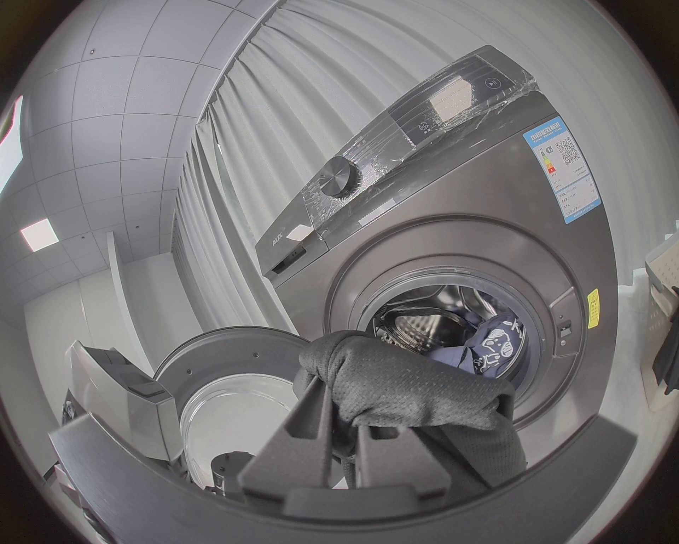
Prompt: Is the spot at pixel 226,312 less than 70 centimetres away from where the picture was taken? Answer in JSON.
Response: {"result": false}

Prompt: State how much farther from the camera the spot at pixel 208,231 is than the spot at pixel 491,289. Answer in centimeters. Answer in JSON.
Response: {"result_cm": 130.9}

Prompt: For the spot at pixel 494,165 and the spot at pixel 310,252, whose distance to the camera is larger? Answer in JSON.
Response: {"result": "spot at pixel 310,252"}

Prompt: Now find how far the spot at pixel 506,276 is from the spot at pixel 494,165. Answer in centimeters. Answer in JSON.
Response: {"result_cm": 13.5}

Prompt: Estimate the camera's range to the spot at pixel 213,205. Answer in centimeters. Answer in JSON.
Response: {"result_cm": 133.9}

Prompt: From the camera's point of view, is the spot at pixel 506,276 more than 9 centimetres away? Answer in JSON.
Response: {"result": true}

